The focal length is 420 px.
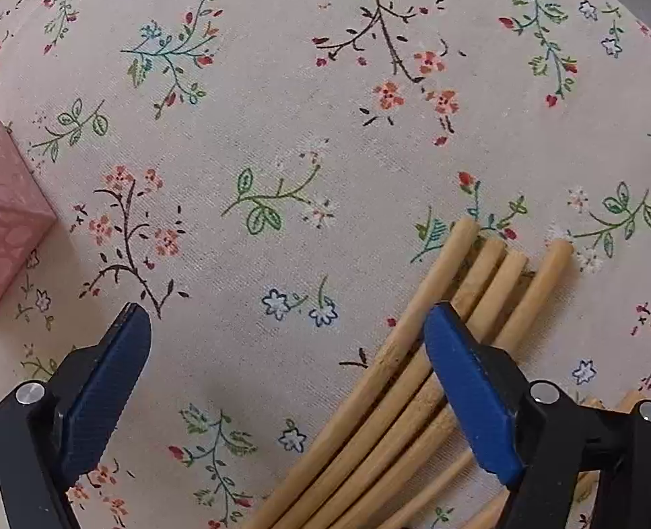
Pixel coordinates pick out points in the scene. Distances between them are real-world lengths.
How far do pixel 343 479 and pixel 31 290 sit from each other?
14.0cm

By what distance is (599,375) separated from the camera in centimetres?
12.5

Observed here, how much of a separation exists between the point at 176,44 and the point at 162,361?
0.12 m

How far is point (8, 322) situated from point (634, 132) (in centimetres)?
27.0

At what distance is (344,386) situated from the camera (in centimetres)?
13.1

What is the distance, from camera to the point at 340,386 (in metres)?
0.13

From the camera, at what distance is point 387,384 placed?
0.425 ft

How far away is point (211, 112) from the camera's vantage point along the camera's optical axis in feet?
0.44

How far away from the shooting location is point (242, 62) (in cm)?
13.5

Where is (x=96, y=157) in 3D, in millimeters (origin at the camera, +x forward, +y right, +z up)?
(138, -88, 39)

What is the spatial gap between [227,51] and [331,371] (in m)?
0.12

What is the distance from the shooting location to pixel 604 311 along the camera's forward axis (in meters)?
0.12

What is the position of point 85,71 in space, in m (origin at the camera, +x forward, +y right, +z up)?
(0.140, -0.101, 0.079)

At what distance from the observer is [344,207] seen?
0.13 metres
